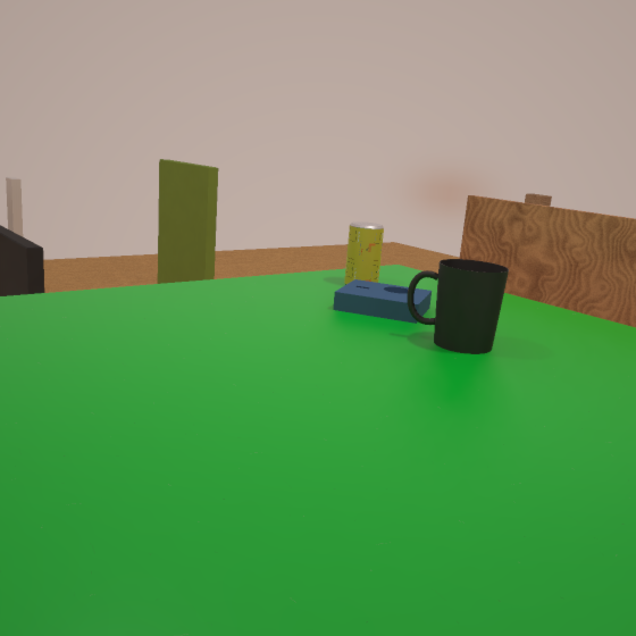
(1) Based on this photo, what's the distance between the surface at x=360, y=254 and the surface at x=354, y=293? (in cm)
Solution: 18.1 centimetres
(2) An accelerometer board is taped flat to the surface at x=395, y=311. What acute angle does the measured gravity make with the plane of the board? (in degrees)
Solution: 0 degrees
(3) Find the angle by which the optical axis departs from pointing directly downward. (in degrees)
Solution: 75 degrees
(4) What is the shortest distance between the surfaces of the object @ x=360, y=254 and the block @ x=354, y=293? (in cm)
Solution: 6.0 centimetres
